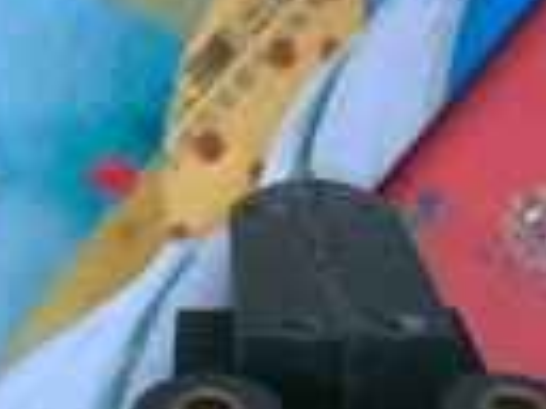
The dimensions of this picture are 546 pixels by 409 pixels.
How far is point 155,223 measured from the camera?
104 millimetres

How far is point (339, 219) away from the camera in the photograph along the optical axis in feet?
0.307

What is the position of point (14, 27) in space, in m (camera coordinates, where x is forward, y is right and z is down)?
(0.102, -0.029, -0.020)

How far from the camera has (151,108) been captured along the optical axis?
0.394 ft

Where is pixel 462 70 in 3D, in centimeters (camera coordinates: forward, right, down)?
(12.4, 2.5, -1.8)

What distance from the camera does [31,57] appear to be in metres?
0.102

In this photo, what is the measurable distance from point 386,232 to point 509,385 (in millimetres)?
23

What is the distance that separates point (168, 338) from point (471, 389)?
3.8 centimetres

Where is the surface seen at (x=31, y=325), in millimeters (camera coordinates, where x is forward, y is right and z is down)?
(100, -26, 13)

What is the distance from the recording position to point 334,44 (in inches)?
4.93

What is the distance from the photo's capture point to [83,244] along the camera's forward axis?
103 millimetres

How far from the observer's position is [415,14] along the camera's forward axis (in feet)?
0.414

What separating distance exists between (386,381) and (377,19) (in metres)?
0.066

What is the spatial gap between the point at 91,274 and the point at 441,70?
0.178 ft

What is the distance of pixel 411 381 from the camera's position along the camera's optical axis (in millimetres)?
74

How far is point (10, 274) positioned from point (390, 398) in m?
0.049

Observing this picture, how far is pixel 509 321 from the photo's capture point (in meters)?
0.114

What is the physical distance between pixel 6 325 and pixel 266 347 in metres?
0.041
